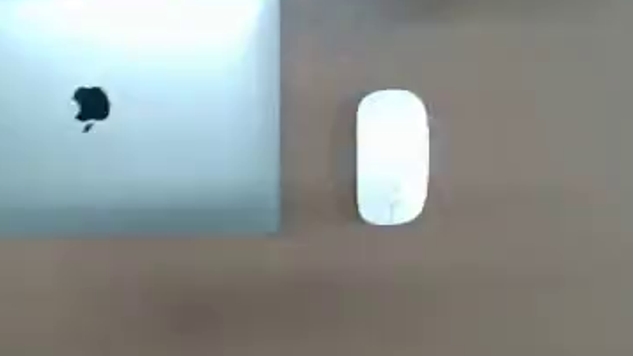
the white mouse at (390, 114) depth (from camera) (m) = 0.560
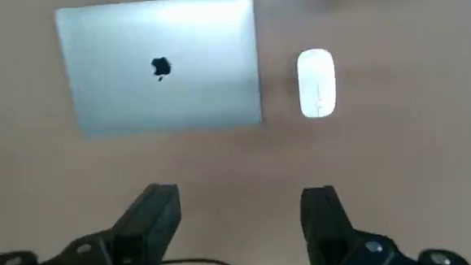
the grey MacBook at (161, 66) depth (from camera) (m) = 0.501
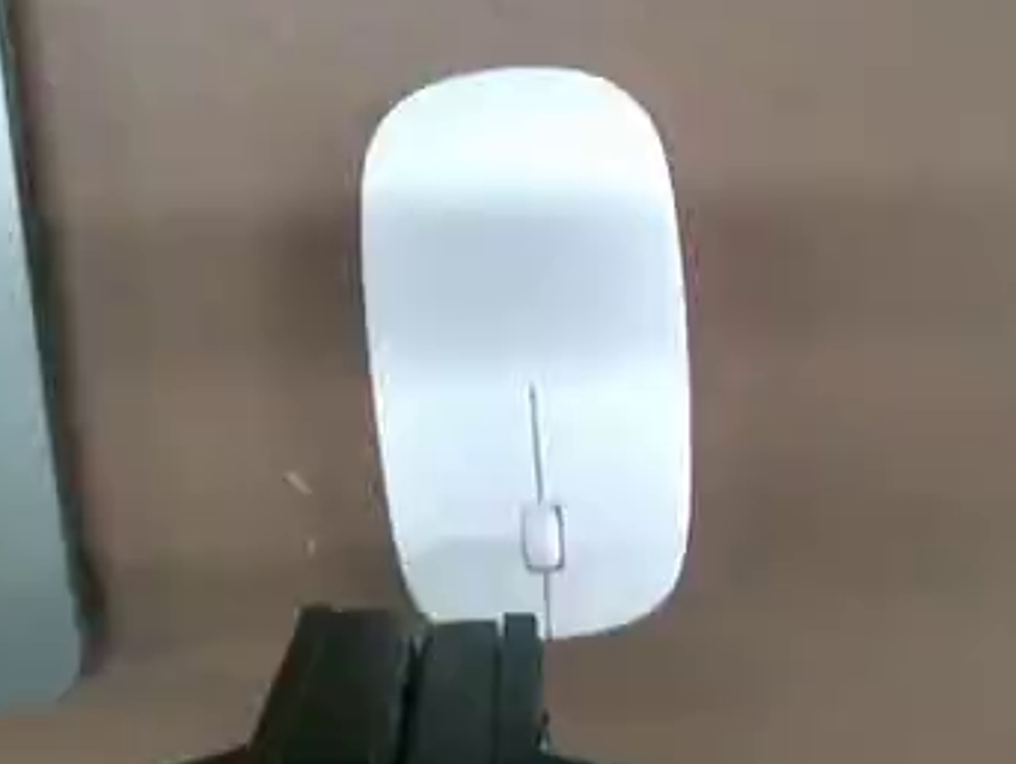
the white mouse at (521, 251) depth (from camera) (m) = 0.212
